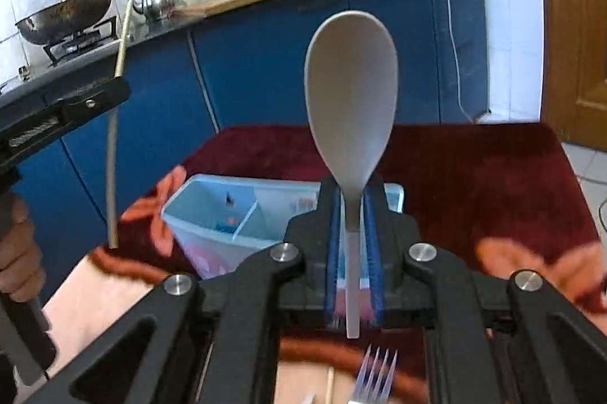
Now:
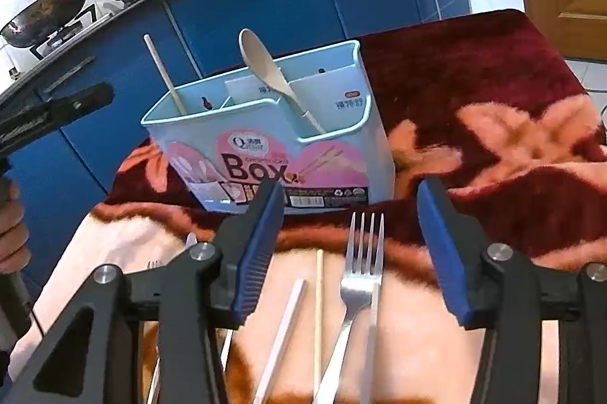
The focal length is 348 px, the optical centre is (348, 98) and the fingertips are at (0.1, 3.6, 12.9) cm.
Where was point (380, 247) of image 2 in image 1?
[389, 379]
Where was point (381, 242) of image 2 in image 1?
[391, 375]
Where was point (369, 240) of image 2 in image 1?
[380, 372]
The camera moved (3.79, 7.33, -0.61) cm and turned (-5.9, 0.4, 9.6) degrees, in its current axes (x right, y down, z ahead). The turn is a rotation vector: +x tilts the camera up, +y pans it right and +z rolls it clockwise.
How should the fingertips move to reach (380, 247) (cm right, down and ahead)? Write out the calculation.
In image 1: (389, 379)
Lens distortion: too large to triangulate
Estimated depth ≈ 20.7 cm
Right of the camera ≈ 2.0 cm
Down from the camera ≈ 9.6 cm
From the fingertips = (right, down, depth) − fingertips = (2.0, 9.6, 20.7) − (0.1, 3.6, 12.9) = (1.9, 6.0, 7.8) cm
Would the fingertips close on that exact spot? no
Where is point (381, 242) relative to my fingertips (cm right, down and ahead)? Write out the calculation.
In image 1: (391, 375)
Lens distortion: too large to triangulate
Estimated depth ≈ 20.9 cm
Right of the camera ≈ 2.1 cm
Down from the camera ≈ 9.3 cm
From the fingertips = (right, down, depth) − fingertips = (2.1, 9.3, 20.9) − (0.1, 3.6, 12.9) = (2.0, 5.7, 8.0) cm
Would the fingertips close on that exact spot? no
